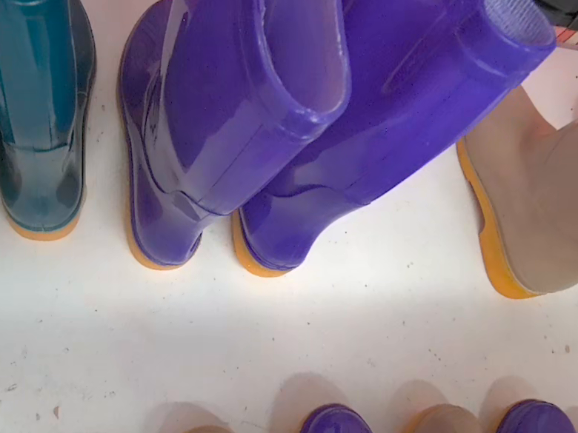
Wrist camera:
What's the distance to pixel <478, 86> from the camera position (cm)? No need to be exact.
About 23 cm from the camera.
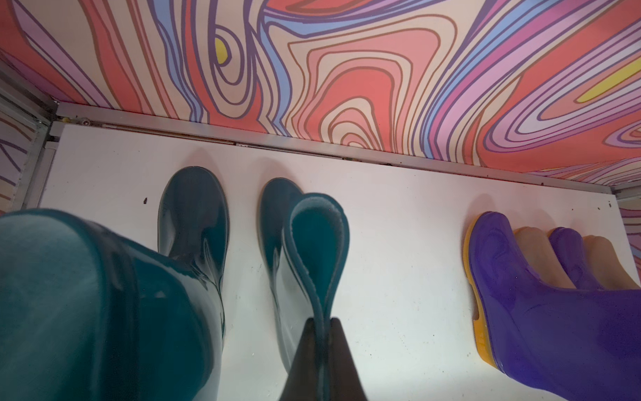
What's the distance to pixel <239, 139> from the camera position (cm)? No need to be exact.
About 39 cm from the camera.
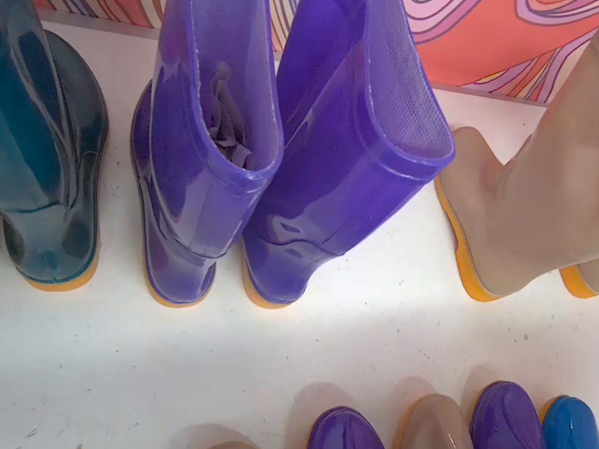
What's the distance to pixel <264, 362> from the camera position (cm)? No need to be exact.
About 40 cm from the camera.
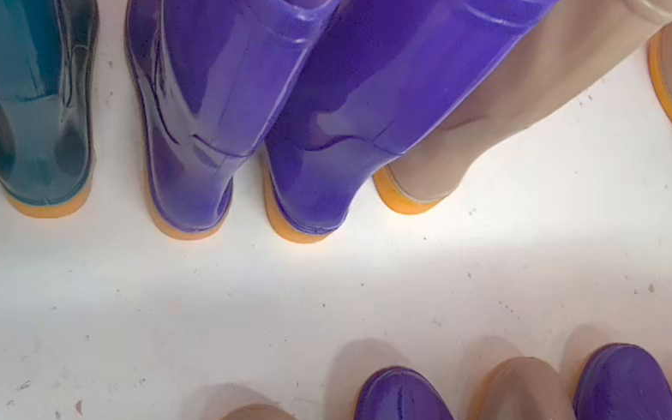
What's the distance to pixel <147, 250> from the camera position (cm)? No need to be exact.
About 40 cm from the camera.
